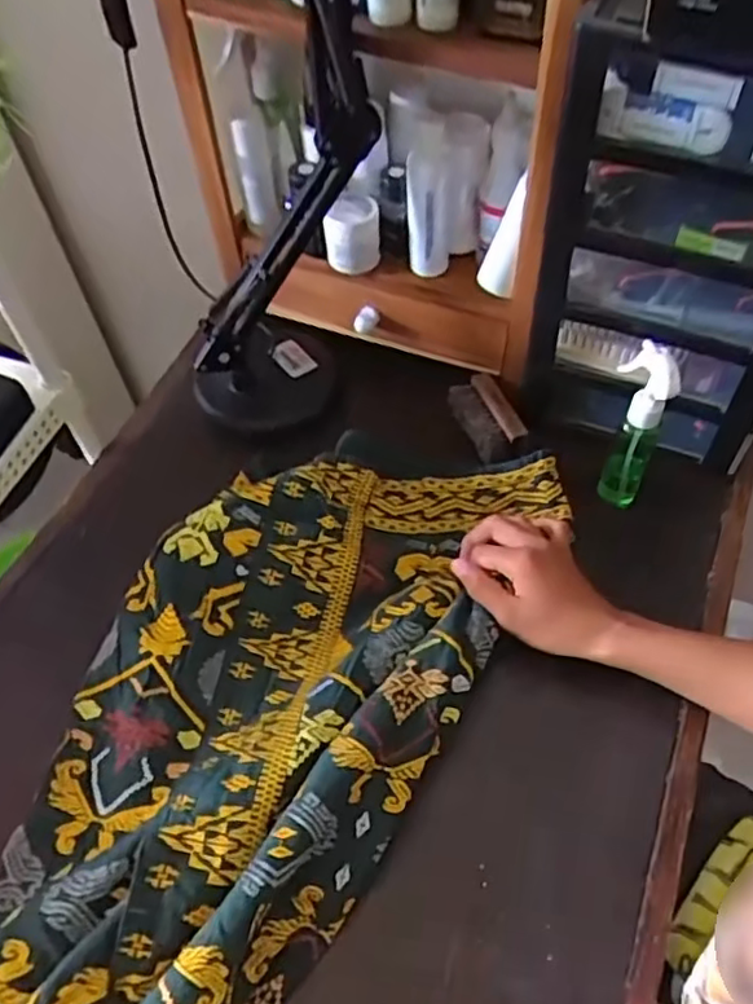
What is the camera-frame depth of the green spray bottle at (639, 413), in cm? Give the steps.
Opposite edges: (664, 345), (600, 498)
True size across the line of sight ≈ 14.3 cm
Apparent size = √((664 − 600)² + (498 − 345)²) = 166 px
Focal length ≈ 730 px
Distance = focal length × true size ÷ apparent size = 730 × 14.3 ÷ 166 = 62.9 cm
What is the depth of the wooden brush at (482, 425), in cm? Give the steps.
Opposite edges: (464, 384), (512, 458)
True size across the line of sight ≈ 8.5 cm
Apparent size = √((512 − 464)² + (458 − 384)²) = 88 px
Distance = focal length × true size ÷ apparent size = 730 × 8.5 ÷ 88 = 70.5 cm
